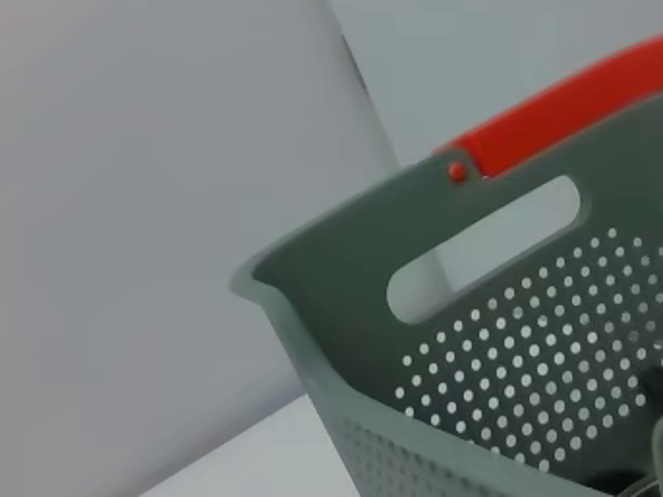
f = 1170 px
What distance is pixel x=136, y=356 from the camera at? Use millimeters. Just the number.

874

Give me the depth of pixel x=331, y=153. Use millimeters. Just the number.

905

I need to know: is pixel x=205, y=314 nearer the camera than pixel x=480, y=2 is? Return a boolean.

False

